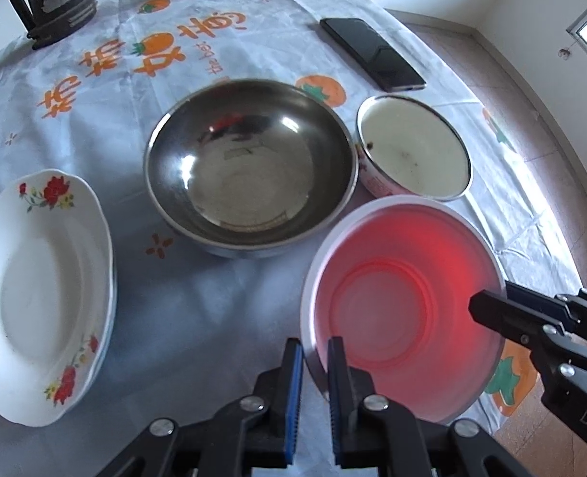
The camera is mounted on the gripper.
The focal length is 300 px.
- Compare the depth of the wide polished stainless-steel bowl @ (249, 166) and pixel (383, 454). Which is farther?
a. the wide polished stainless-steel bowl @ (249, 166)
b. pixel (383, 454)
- a. the wide polished stainless-steel bowl @ (249, 166)
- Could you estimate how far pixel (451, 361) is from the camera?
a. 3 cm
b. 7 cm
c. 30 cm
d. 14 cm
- d. 14 cm
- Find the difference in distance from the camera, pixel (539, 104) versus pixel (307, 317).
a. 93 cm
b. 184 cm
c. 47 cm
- b. 184 cm
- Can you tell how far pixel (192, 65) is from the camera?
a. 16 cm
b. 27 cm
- b. 27 cm
